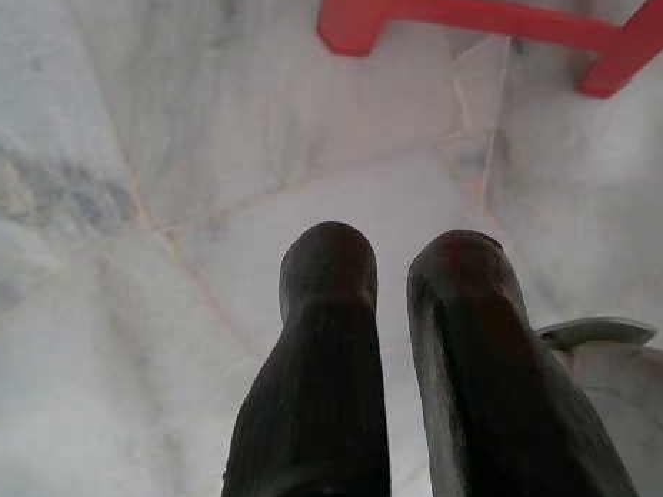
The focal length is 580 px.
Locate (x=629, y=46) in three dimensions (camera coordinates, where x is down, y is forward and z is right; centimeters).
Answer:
(-18.0, 50.3, 26.5)

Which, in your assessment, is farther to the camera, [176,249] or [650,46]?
[176,249]

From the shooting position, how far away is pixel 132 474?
0.64m

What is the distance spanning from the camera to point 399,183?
0.64 metres

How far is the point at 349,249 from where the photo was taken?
0.10 meters

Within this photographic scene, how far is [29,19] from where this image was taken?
636mm

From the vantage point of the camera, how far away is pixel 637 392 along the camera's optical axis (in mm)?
205

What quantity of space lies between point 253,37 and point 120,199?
8.97 inches

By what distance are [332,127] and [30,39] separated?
342mm

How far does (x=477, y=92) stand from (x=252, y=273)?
0.32 meters

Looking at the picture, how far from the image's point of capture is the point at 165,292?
0.64 metres

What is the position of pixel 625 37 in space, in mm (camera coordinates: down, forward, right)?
(-185, 495, 257)

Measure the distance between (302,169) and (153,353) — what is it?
0.846 ft

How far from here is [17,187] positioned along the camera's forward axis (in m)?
0.64

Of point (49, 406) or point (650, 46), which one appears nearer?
point (650, 46)

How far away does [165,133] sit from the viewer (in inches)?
25.03

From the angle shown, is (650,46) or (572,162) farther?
(572,162)

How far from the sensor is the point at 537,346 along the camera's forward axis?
72mm

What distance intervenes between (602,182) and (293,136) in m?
0.35

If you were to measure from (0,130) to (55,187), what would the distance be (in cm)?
8.6

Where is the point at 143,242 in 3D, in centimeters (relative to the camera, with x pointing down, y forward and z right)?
(-0.7, 63.8, -20.4)
